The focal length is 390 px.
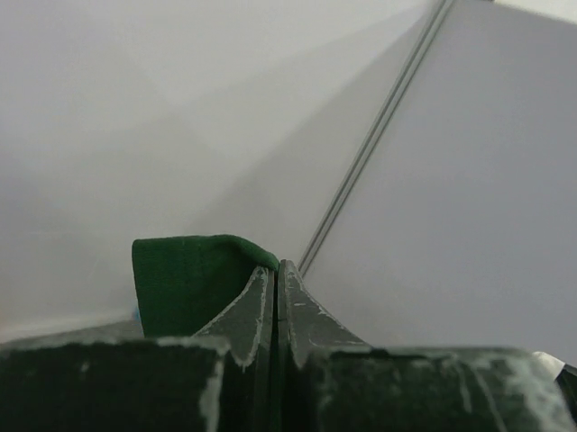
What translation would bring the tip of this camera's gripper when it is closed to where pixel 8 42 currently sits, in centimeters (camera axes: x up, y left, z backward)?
(25.0, 36.8, -35.8)

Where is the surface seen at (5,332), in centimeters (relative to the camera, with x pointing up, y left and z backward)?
(-23.1, 56.0, -75.4)

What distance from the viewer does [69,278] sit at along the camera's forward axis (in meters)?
0.779

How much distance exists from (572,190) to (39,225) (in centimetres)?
98.6

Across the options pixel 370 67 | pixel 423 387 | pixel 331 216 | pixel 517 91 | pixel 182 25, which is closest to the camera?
pixel 423 387

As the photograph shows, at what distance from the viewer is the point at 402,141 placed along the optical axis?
100.0 cm

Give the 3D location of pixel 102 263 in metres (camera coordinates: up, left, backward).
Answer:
(-0.099, 0.388, -0.802)

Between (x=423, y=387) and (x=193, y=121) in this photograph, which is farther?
(x=193, y=121)

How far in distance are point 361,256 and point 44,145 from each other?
793 millimetres

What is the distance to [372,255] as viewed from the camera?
1.062 metres

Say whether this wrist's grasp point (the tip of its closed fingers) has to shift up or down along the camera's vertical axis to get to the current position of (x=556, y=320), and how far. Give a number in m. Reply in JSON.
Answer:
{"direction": "down", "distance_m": 0.184}

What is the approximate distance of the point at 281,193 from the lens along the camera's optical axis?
990 millimetres

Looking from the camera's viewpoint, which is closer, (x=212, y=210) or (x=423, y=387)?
(x=423, y=387)

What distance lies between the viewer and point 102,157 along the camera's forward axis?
67.4 cm

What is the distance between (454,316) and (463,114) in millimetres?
462

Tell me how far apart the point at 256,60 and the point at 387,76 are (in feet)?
1.243

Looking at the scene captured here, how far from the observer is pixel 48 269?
2.420 feet

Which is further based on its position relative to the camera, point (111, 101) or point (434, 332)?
point (434, 332)

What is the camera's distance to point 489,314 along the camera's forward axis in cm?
84.1

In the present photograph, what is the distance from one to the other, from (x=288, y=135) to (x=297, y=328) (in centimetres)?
83.7

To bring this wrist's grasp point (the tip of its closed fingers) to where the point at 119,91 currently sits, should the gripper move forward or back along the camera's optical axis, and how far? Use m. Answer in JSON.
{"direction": "forward", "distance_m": 0.477}

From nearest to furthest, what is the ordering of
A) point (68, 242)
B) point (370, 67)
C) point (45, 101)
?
point (45, 101)
point (68, 242)
point (370, 67)

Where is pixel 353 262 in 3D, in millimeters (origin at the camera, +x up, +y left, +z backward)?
(-131, -184, -1106)

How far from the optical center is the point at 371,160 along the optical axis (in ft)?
3.500

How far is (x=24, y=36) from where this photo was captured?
514 millimetres

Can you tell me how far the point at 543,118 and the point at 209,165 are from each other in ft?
2.232

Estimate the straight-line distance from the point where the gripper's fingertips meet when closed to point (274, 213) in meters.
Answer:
0.874
